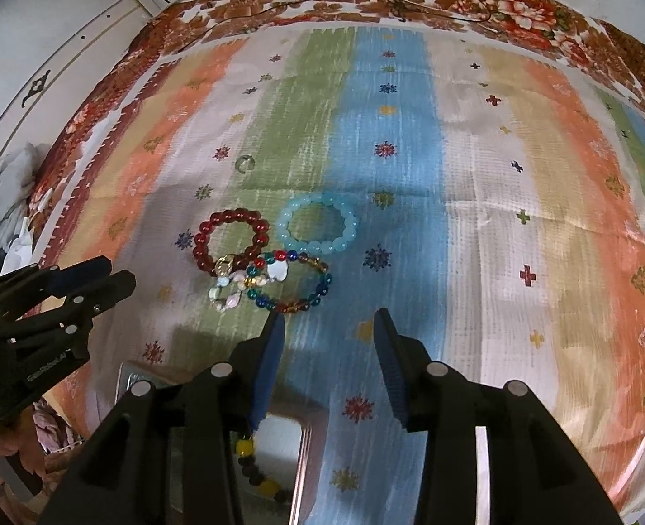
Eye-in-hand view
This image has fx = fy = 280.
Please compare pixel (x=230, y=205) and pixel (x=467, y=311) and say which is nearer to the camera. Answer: pixel (x=467, y=311)
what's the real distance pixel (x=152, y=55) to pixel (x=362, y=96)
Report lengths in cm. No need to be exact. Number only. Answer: 70
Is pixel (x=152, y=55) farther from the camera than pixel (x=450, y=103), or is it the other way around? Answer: pixel (x=152, y=55)
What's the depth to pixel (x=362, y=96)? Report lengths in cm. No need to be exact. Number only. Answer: 30
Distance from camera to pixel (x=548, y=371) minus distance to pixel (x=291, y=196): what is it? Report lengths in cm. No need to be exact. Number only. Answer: -10
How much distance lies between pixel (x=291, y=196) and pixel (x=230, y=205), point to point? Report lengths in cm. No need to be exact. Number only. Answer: 6
